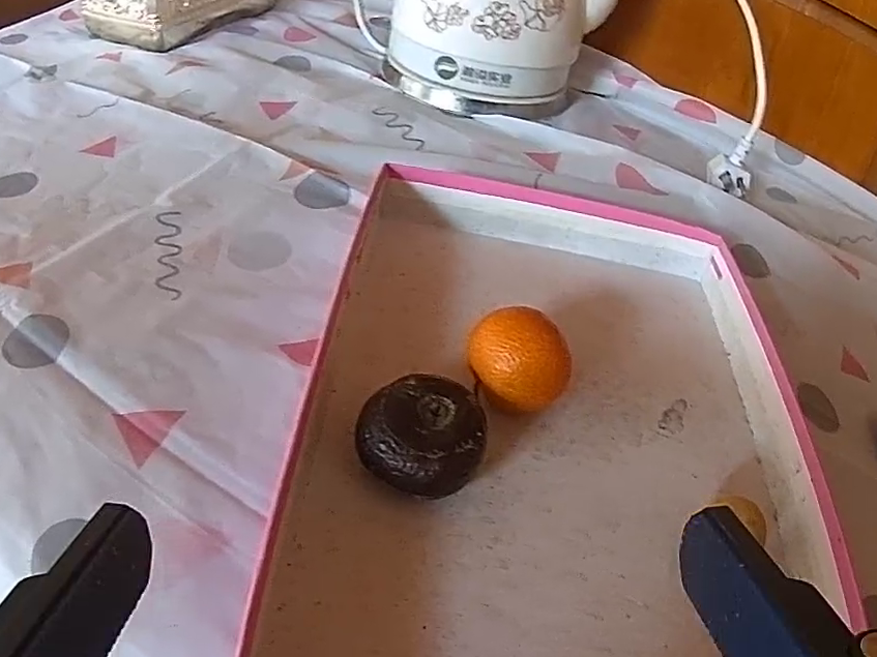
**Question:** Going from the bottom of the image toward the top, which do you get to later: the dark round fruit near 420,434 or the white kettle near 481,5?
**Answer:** the white kettle

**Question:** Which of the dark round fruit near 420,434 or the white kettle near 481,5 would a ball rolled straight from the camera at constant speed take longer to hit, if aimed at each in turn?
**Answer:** the white kettle

